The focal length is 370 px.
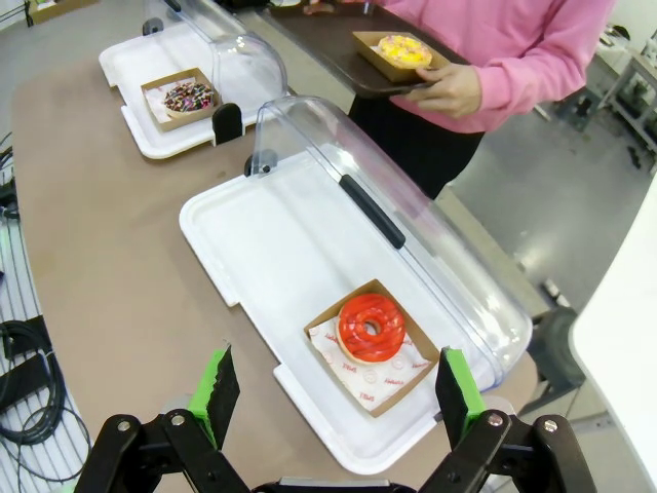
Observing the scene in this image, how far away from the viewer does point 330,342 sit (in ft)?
1.54

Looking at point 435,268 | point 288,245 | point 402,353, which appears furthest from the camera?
point 288,245

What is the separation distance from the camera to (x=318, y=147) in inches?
15.67

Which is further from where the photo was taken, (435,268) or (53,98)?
(53,98)

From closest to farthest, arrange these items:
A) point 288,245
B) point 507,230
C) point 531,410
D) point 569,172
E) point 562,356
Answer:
point 288,245 < point 562,356 < point 531,410 < point 507,230 < point 569,172

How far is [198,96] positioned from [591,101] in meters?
3.57

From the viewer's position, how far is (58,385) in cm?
48.8

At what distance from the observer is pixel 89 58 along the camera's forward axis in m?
0.70

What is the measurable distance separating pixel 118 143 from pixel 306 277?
434mm

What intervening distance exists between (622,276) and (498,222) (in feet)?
4.35

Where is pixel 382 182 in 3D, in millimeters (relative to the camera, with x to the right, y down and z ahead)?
(57, -78, 389)

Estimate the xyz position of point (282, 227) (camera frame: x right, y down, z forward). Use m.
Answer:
(-0.070, -0.043, 0.556)

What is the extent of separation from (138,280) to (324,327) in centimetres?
27.1

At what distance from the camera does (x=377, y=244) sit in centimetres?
57.3

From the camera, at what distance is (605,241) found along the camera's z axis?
2130 mm

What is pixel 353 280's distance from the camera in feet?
1.76

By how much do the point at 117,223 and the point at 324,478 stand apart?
47.2cm

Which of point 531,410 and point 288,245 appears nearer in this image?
point 288,245

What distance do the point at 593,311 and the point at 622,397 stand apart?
196 millimetres

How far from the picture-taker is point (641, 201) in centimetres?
255.9

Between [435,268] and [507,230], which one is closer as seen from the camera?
[435,268]

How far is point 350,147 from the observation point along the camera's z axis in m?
0.41

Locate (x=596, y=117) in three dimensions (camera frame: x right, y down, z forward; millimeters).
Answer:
(2933, -1513, 3112)
